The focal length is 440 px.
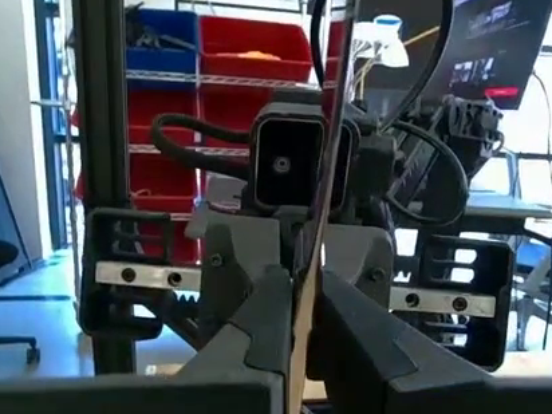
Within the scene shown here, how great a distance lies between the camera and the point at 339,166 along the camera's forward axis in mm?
204

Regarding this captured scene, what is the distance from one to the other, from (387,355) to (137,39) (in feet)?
8.20

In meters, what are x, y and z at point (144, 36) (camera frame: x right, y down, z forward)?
(-0.691, -0.889, 2.275)

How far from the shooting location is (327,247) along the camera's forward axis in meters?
0.17

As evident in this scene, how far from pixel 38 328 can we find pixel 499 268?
248.5 centimetres

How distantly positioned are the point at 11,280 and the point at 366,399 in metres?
3.24

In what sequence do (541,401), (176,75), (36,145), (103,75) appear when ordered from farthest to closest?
(36,145)
(176,75)
(103,75)
(541,401)

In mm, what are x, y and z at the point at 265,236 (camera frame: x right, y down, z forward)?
(-4, 12, 175)

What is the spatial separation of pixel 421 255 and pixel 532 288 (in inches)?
88.57

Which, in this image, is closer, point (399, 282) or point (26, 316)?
point (399, 282)

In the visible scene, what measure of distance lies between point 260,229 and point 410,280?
0.254 feet

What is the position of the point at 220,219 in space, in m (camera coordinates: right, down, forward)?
(-0.023, 0.005, 0.179)

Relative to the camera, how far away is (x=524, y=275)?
2.18 m

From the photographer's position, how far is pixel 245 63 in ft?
7.31

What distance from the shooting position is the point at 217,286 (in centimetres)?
17.4

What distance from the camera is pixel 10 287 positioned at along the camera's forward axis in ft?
8.72

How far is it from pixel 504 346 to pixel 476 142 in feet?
0.98

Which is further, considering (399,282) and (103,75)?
(103,75)

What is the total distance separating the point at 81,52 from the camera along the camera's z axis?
0.36 metres

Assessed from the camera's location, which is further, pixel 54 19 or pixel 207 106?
pixel 54 19

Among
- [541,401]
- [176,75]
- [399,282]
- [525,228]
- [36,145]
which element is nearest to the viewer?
[541,401]

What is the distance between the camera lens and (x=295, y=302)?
86 mm

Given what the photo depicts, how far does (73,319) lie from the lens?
7.657 feet
